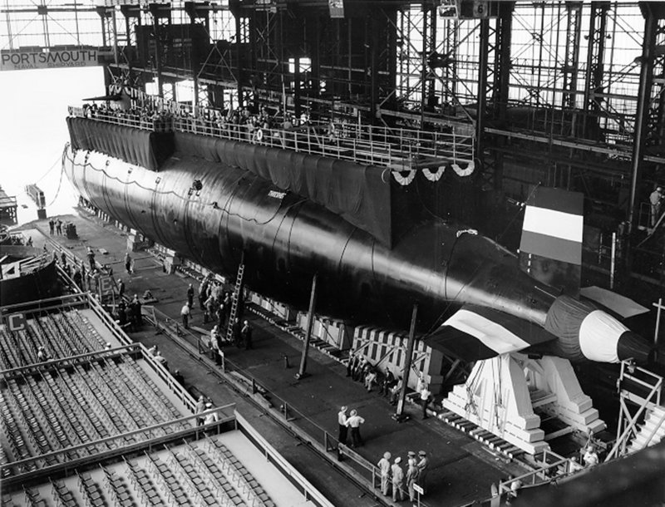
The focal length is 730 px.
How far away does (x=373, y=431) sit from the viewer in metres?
23.2

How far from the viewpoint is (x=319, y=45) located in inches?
1813

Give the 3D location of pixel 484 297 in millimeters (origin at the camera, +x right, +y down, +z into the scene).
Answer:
(4709, 1380, 22703)

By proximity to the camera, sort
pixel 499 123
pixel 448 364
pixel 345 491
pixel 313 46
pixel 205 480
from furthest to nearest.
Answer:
pixel 313 46 > pixel 499 123 > pixel 448 364 > pixel 345 491 > pixel 205 480

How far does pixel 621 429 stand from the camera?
21953 mm

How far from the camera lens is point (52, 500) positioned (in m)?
15.2

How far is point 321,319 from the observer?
98.5 ft

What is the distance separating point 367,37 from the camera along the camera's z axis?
45188 mm

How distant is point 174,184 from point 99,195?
36.0ft

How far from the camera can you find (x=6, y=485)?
49.7 ft

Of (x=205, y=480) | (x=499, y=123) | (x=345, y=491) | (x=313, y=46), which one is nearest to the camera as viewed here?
(x=205, y=480)

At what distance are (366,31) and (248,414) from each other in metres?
27.0

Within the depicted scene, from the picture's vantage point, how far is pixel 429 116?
36.2 m

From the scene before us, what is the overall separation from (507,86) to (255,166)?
11.7 meters

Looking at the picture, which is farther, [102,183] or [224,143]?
[102,183]

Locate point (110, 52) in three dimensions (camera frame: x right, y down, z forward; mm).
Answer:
(-20197, -18302, 66688)

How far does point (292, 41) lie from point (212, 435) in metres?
35.0

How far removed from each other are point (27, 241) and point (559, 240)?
33.6 m

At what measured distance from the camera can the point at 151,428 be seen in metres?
17.5

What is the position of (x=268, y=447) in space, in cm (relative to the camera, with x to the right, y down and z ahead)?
(-141, 430, 1622)

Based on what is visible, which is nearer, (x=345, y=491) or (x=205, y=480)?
(x=205, y=480)

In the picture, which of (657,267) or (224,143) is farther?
(224,143)

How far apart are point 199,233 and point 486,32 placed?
15891 millimetres
